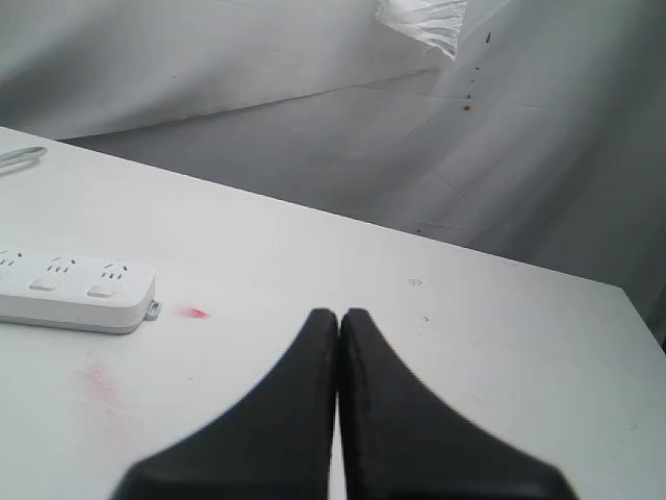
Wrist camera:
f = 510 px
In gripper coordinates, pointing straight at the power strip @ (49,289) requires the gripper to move down.
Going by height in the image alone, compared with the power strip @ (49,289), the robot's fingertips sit lower.
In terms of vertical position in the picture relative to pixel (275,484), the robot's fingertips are further up.
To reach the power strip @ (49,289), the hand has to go left.
